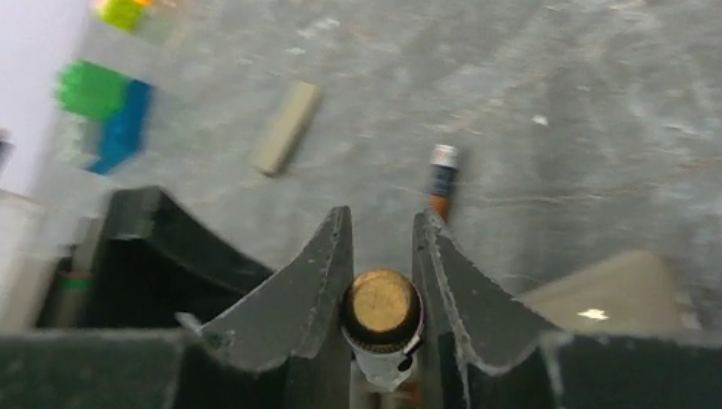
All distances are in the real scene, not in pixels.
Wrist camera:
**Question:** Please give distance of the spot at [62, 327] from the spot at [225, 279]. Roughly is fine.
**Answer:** approximately 5 cm

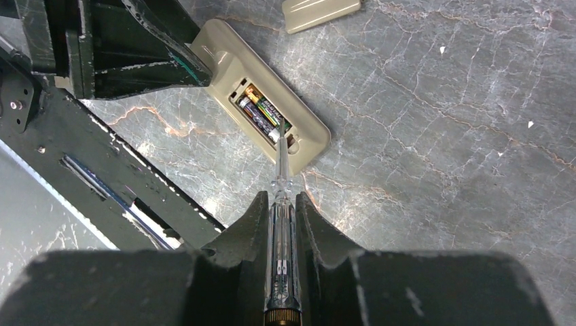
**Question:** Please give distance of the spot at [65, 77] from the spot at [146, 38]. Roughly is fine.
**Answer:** approximately 5 cm

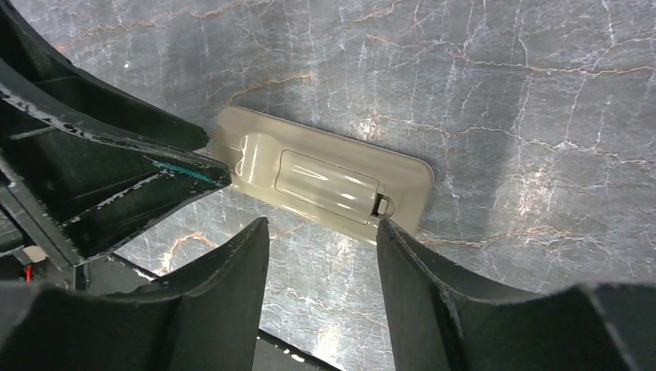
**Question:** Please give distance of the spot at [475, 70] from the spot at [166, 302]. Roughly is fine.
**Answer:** approximately 16 cm

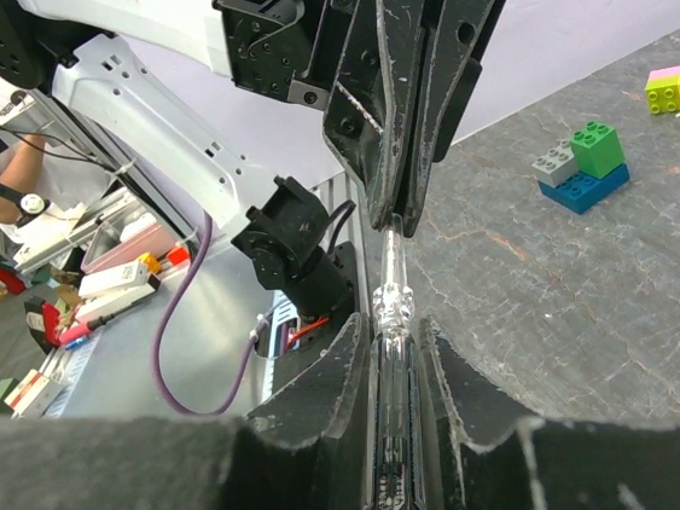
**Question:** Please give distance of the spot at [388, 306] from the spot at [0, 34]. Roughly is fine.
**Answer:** approximately 42 cm

